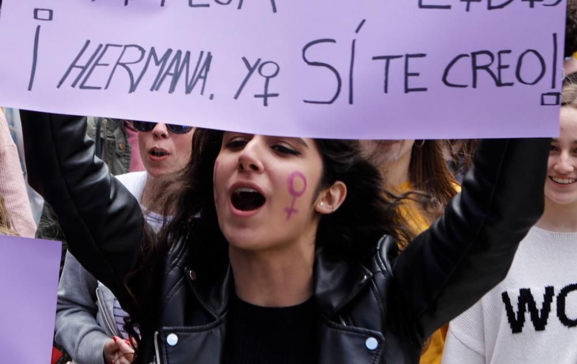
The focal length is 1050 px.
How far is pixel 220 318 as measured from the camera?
2.41 m

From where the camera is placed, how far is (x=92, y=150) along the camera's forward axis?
233cm

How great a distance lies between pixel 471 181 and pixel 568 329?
3.31ft

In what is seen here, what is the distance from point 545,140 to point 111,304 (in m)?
1.71

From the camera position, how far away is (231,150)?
2.42m

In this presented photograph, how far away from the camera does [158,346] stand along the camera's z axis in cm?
237

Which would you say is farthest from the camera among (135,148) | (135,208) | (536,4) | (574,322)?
(135,148)

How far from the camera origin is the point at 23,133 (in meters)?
2.26

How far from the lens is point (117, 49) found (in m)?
2.15

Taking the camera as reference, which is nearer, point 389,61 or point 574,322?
point 389,61

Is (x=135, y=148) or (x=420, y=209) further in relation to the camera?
(x=135, y=148)

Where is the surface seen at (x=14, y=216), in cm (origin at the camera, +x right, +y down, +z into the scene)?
(-99, 13, 381)

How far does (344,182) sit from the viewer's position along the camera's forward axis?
8.55 ft

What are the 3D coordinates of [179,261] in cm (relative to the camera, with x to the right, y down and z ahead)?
(-26, 19, 251)

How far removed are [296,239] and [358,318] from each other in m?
0.24

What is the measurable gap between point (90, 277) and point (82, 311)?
0.12 m

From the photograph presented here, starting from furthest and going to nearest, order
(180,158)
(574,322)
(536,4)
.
(180,158), (574,322), (536,4)

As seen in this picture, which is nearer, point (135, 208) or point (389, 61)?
point (389, 61)

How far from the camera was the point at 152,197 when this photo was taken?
2.99 metres

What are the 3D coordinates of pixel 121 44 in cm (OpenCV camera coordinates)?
(-34, -28, 215)

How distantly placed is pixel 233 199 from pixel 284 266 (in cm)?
20

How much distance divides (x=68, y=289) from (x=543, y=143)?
1.89 meters

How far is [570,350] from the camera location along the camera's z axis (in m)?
2.97
